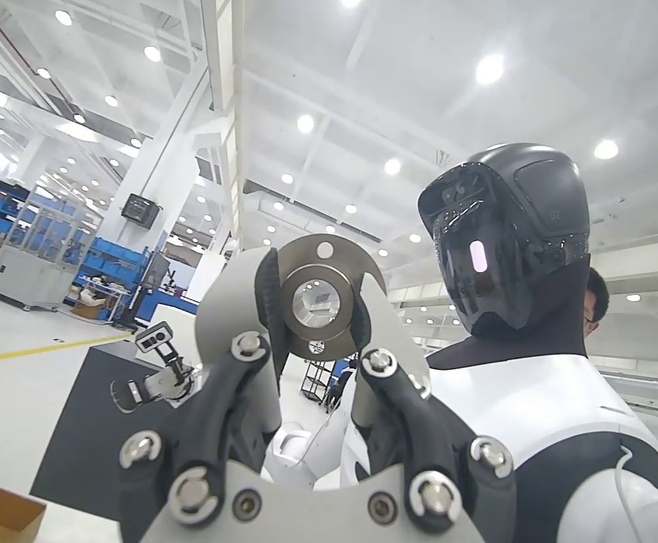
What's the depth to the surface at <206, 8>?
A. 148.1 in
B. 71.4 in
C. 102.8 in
A
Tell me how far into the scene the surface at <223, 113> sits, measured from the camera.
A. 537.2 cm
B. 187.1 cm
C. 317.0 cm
A
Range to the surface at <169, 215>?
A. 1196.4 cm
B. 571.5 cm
B
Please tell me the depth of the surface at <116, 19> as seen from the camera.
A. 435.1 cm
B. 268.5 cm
A
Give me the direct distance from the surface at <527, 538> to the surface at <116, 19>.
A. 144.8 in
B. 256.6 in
B
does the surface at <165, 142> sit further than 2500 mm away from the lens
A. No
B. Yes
B
